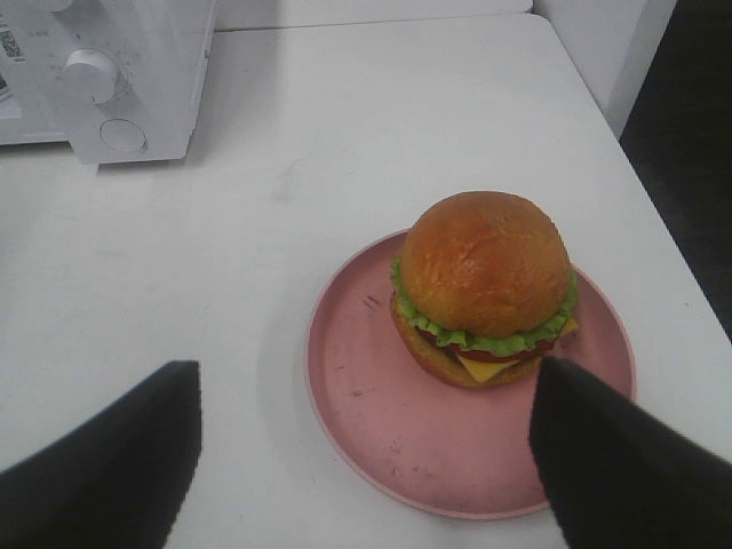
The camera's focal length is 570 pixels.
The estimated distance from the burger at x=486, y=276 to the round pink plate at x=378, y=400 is 113 mm.
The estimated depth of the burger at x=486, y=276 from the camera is 305 mm.
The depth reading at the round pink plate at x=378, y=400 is 360 mm.
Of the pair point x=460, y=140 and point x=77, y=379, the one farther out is point x=460, y=140.
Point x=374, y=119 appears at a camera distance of 566 mm.
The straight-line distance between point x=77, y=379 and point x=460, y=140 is 376 mm.
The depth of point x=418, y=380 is 368 mm.
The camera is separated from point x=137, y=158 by 507 mm.
